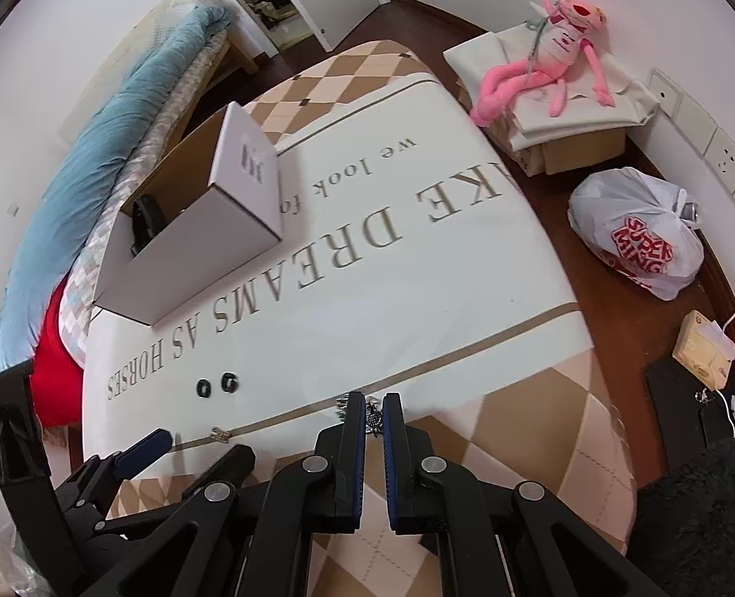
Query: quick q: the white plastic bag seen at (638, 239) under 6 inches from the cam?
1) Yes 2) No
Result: 2)
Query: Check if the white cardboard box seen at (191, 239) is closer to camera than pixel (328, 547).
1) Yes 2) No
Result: 2)
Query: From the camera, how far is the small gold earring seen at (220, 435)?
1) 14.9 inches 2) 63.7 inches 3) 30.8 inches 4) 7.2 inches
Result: 4)
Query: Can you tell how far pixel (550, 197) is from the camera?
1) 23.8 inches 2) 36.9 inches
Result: 1)
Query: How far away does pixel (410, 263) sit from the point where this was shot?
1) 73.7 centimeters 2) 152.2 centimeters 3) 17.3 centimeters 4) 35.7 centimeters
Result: 3)
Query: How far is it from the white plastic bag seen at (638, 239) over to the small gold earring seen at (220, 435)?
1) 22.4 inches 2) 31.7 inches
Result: 1)
